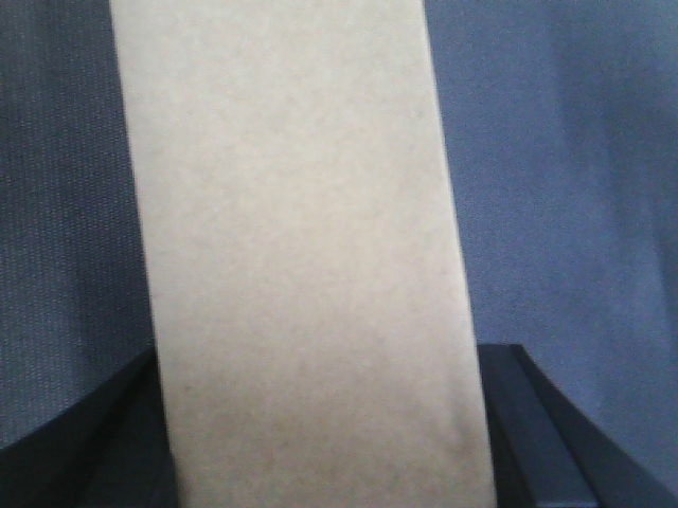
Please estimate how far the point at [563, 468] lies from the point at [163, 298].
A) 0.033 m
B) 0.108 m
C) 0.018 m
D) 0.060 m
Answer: D)
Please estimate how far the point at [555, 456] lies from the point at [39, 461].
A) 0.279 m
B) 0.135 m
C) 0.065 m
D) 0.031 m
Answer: C)
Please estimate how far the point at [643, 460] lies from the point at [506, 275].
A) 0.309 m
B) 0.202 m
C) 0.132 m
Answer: B)
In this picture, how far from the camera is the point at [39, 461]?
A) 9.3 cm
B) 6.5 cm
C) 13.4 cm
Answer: B)
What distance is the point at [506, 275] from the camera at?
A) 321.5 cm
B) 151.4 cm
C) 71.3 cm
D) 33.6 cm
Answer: D)
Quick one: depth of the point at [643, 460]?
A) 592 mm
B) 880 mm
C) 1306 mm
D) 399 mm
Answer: D)
